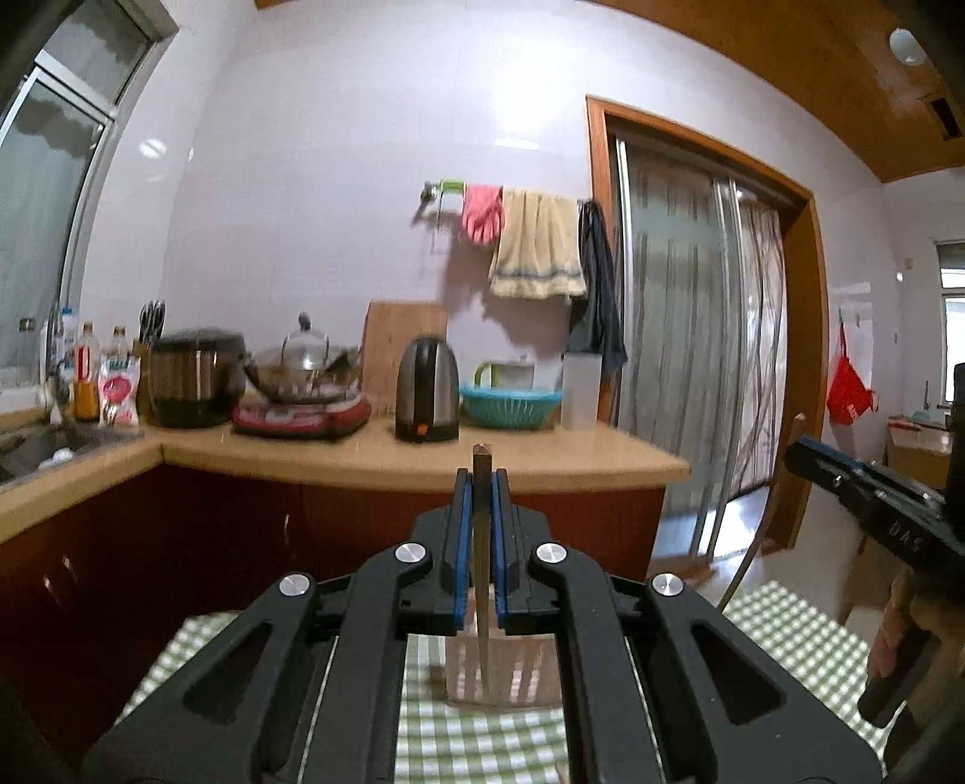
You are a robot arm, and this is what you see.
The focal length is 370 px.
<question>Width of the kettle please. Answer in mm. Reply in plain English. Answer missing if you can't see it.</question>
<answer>The real width of the kettle is roughly 138 millimetres.</answer>
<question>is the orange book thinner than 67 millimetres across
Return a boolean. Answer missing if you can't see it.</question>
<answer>missing</answer>
